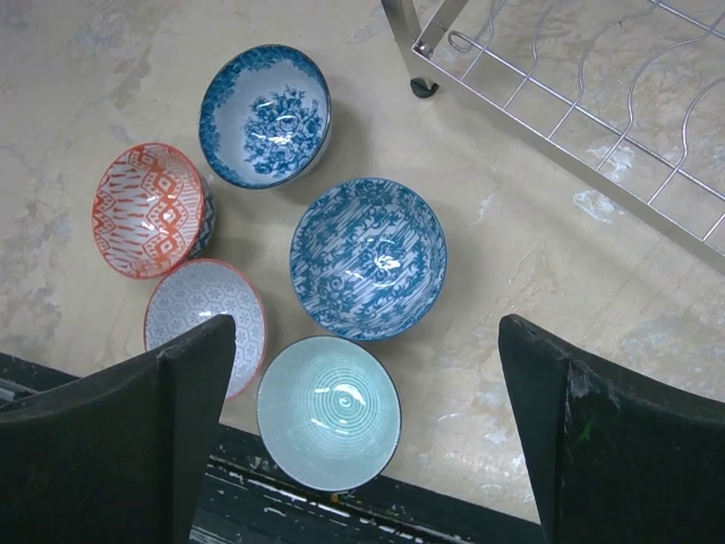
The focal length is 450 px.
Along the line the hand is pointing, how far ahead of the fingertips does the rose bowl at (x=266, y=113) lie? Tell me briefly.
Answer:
284 mm in the pointing direction.
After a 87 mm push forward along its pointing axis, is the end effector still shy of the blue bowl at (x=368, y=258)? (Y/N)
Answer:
Y
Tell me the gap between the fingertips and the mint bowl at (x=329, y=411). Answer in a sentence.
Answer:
It's 238 mm.
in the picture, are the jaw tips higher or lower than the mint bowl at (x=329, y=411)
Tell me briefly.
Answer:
The jaw tips are higher in the picture.
